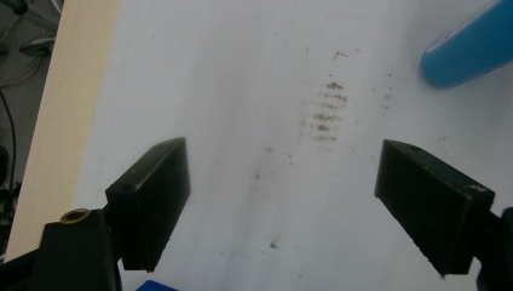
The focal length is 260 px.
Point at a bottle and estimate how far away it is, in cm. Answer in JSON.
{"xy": [472, 49], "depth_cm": 19.0}
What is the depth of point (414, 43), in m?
0.26
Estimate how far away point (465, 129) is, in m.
0.26
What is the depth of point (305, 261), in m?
0.28
